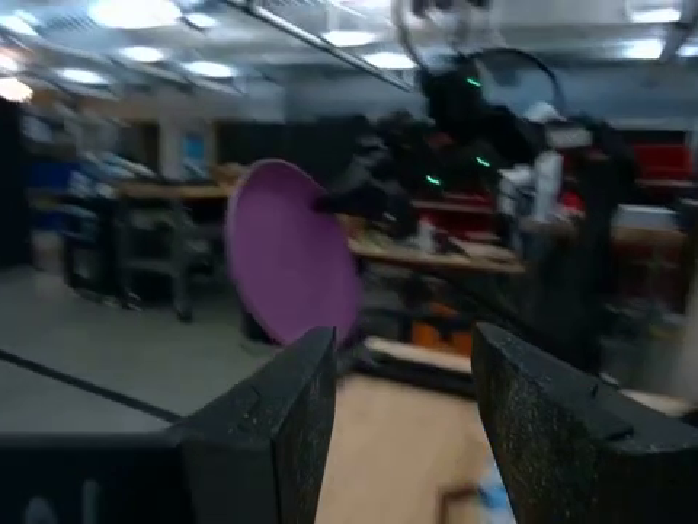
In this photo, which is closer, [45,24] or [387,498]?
[387,498]

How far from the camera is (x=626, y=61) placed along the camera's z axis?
14.518ft

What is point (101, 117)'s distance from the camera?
517.0 centimetres

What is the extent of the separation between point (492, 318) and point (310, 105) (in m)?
3.668

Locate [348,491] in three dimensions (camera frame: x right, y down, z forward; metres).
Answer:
(-0.001, 0.268, 0.546)

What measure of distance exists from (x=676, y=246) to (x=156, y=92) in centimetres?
526.4

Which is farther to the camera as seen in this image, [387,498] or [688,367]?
[688,367]

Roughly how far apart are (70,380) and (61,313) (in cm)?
136.0

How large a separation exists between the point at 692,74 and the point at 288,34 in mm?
3886

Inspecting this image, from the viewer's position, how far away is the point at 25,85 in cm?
495.9

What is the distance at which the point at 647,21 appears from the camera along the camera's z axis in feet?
14.019

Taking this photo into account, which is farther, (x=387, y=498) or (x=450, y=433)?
(x=450, y=433)

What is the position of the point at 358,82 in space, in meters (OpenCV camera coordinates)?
(0.109, -1.992, 5.239)

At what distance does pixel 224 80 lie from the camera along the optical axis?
5426 millimetres

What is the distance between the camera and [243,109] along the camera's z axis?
5502 mm

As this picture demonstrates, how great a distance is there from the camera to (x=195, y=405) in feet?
8.079

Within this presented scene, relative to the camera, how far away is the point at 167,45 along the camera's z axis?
513.1 centimetres
